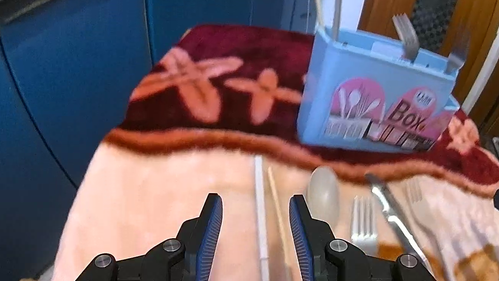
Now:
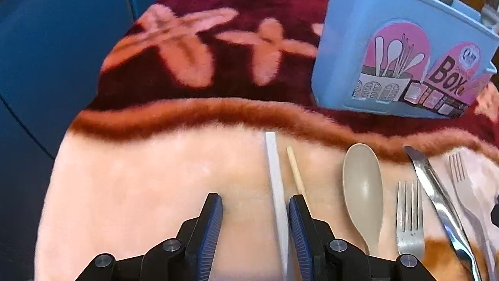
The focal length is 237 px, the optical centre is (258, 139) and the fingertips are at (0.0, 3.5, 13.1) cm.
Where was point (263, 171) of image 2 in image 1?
[251, 184]
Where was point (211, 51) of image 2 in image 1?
[219, 95]
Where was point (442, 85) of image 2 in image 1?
[401, 123]
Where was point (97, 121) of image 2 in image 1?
[129, 137]
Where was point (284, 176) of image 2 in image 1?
[265, 188]
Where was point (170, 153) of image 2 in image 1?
[185, 167]
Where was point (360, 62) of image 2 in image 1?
[329, 108]
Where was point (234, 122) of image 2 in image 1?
[233, 148]
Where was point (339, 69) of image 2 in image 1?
[314, 113]
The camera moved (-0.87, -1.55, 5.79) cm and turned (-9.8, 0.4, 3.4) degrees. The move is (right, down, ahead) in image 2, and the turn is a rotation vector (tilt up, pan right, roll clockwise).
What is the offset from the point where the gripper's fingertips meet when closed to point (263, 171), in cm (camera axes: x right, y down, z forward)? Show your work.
Match in image 1: (251, 184)
Lens distortion: small
Without the rotation = (251, 184) rotated by (9.8, -0.4, -3.4) degrees = (251, 143)
Shift in y = 143 - 171 = -28 px
Pixels from centre = 143 - 139 = 4 px
Depth = (focal length × move down - pixels from centre × move ahead) / shift = (237 × (-1.55) - 4 × 5.79) / (-28) = (-367.35 - 23.16) / (-28) = -390.51 / (-28) = 13.9 cm
Right of the camera = (x - centre x) × depth / focal length = (263 - 258) × 13.9 / 237 = 0.3 cm
Down from the camera = (y - centre y) × depth / focal length = (171 - 139) × 13.9 / 237 = 1.9 cm
Offset = (right, down, depth) - fingertips = (0.3, 1.9, 13.9) - (0.0, 3.5, 13.1) = (0.3, -1.6, 0.8) cm
If I closed now, would that point be between the fingertips? maybe
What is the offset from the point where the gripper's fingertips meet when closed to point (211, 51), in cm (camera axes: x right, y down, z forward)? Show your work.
Match in image 1: (219, 95)
Lens distortion: small
Without the rotation = (219, 95) rotated by (9.8, -0.4, -3.4) degrees = (211, 54)
Shift in y = 54 - 51 = 3 px, too small to triangulate
Depth by eye ≈ 20.6 cm
Right of the camera ≈ -4.3 cm
Down from the camera ≈ -8.1 cm
Offset = (right, down, depth) - fingertips = (-4.3, -8.1, 20.6) - (0.0, 3.5, 13.1) = (-4.3, -11.6, 7.5) cm
If I closed now, would that point be between the fingertips? no
